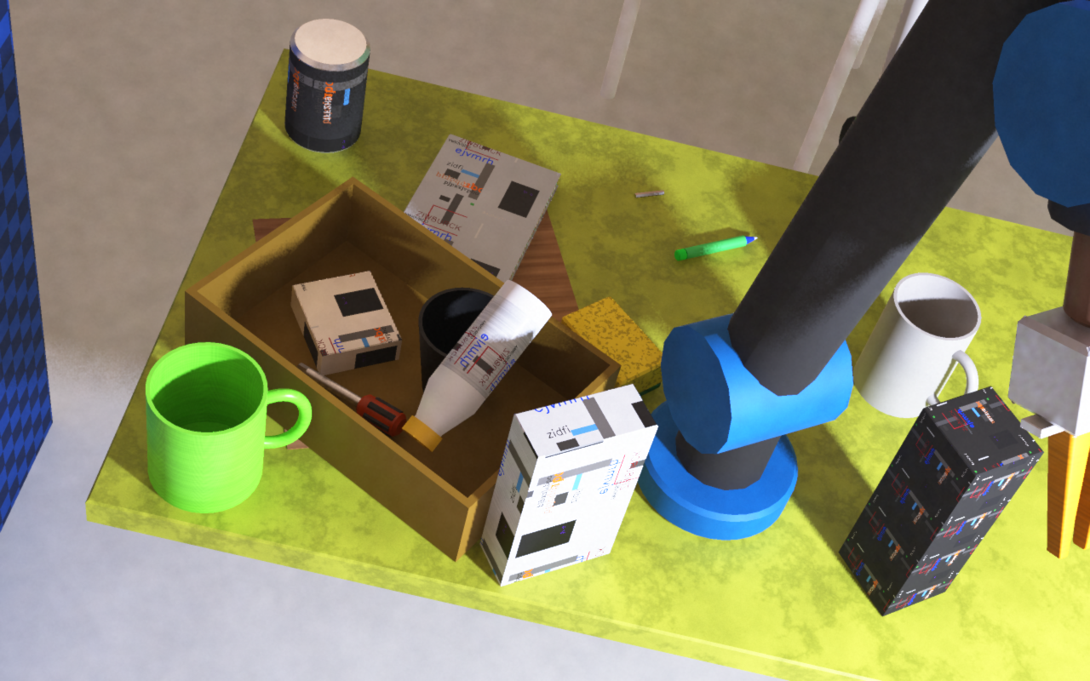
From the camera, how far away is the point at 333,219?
135.3 cm

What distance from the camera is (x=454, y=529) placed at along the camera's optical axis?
1.171m

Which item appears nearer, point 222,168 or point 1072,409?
point 1072,409

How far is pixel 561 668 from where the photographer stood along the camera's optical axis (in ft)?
6.613

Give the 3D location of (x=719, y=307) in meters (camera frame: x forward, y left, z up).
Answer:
(1.433, -0.164, 0.031)

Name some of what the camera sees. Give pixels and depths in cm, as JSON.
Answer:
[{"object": "screwdriver", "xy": [364, 404], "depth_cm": 125.3}, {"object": "book", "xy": [484, 203], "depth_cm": 144.2}]

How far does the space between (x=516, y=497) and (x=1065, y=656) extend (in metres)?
0.484

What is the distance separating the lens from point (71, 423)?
6.988 ft

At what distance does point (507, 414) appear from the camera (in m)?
1.299

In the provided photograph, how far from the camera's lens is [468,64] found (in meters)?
2.795

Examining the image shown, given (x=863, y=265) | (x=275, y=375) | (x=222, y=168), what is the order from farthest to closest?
(x=222, y=168)
(x=275, y=375)
(x=863, y=265)

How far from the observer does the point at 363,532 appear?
1201 millimetres

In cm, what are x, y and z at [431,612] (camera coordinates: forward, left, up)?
(203.6, 15.2, -36.3)

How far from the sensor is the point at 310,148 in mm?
1465

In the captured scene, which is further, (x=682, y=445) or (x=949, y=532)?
(x=682, y=445)

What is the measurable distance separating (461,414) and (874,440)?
0.401m

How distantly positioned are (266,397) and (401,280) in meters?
0.262

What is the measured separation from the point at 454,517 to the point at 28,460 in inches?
42.84
